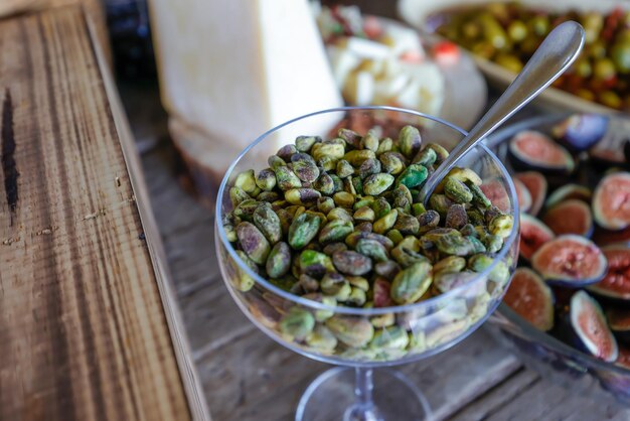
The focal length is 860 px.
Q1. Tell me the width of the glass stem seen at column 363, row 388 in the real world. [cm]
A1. 0.8 centimetres

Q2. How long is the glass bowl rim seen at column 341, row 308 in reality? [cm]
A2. 9.1 centimetres

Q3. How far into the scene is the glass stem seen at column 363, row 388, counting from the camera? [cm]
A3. 34.2 centimetres

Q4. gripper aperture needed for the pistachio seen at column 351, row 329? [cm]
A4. 0.9 centimetres

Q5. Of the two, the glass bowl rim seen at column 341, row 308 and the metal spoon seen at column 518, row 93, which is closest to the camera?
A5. The glass bowl rim

